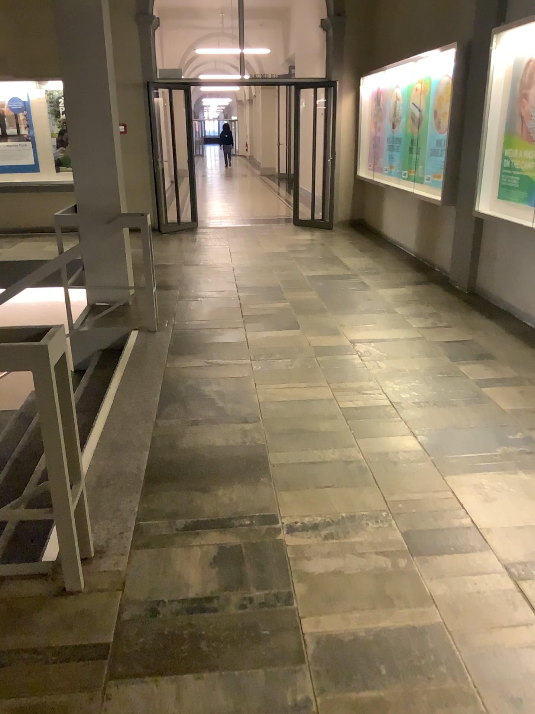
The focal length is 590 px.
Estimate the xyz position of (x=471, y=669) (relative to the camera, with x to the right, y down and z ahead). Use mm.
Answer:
(590, 923, 1710)

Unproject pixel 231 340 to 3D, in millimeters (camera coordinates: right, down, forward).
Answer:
(-260, -66, 4391)

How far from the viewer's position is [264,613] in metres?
1.93

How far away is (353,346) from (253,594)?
2.50 meters

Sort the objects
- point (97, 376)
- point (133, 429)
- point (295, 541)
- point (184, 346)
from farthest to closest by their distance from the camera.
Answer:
point (184, 346) → point (97, 376) → point (133, 429) → point (295, 541)

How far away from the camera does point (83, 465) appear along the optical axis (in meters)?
2.67

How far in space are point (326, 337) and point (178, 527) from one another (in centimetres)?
236

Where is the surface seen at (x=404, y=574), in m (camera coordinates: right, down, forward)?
(0.48, 0.79, 2.09)

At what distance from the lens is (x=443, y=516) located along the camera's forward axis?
240 cm

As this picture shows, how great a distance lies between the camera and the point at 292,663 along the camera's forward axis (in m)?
1.74

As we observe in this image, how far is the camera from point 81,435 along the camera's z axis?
3078 millimetres

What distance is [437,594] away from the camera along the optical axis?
6.55 ft

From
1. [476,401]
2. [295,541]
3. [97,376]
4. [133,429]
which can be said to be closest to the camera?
[295,541]

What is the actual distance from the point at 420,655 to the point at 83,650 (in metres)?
1.01

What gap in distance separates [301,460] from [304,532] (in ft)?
1.80

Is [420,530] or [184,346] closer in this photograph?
[420,530]

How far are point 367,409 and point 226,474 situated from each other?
3.24 feet

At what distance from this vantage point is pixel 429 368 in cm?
388

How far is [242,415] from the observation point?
3.27m

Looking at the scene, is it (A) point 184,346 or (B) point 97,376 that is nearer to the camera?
(B) point 97,376

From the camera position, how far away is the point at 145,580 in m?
2.07

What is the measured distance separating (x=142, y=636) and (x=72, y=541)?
0.40m
